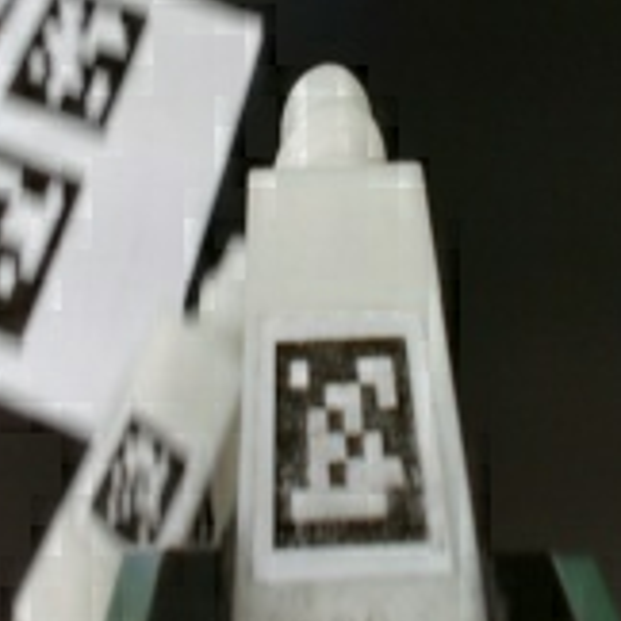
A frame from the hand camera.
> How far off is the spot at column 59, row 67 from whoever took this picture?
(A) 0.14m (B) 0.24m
B
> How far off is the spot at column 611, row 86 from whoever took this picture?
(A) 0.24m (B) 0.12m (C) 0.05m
A
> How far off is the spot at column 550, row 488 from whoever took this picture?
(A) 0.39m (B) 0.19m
B
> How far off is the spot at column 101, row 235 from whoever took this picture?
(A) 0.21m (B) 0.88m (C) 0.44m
A
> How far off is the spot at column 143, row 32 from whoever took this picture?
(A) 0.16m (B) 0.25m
B
